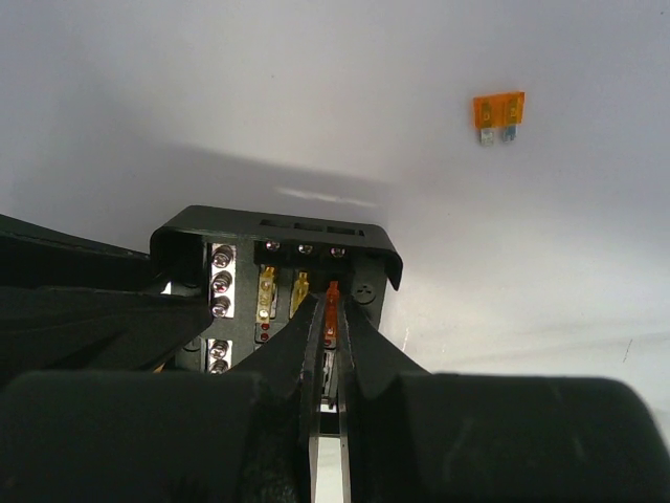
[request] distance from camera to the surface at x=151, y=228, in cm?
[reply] Looks like 17.2 cm.
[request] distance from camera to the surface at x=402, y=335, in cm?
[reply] Looks like 19.4 cm.
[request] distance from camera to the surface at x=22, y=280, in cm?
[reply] Looks like 12.7 cm.
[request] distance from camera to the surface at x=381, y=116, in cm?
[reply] Looks like 16.0 cm.
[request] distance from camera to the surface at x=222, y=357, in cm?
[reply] Looks like 16.5 cm.
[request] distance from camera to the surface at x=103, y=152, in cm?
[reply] Looks like 16.1 cm.
